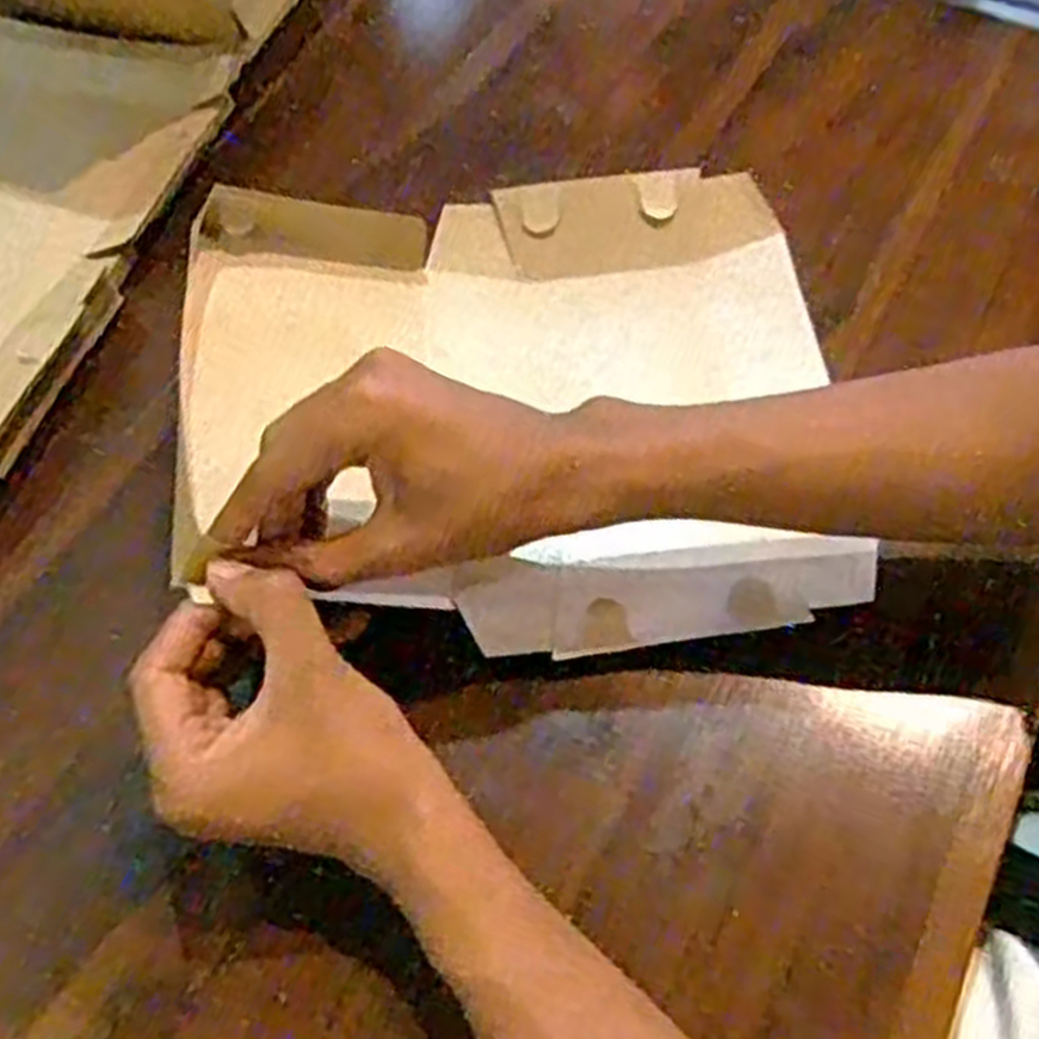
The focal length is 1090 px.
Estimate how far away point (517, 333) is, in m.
0.461
